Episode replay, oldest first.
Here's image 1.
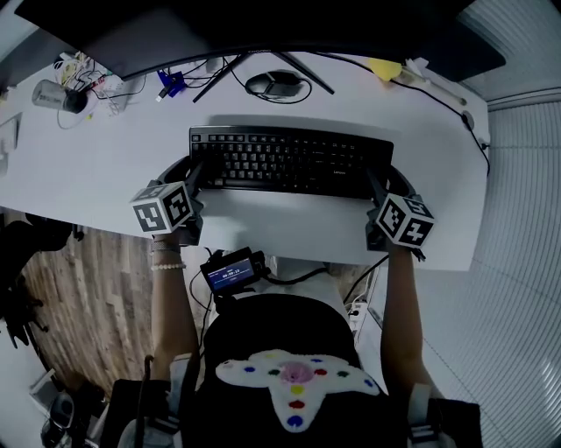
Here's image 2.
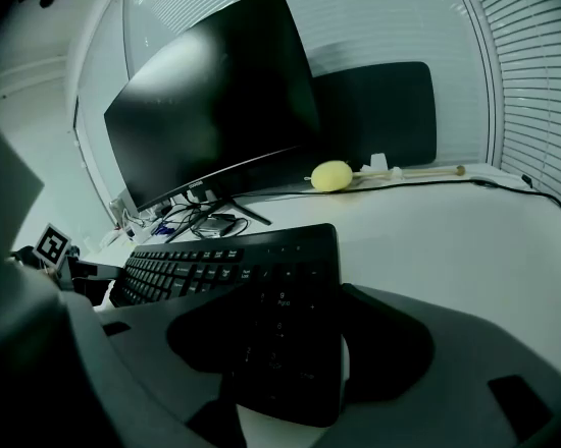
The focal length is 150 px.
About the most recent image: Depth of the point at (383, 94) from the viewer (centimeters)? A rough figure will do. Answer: about 21 centimeters
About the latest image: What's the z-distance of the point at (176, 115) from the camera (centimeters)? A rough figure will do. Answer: about 26 centimeters
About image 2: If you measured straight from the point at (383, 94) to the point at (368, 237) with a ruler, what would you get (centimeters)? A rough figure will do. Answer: about 30 centimeters
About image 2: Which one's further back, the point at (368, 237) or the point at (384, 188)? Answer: the point at (384, 188)
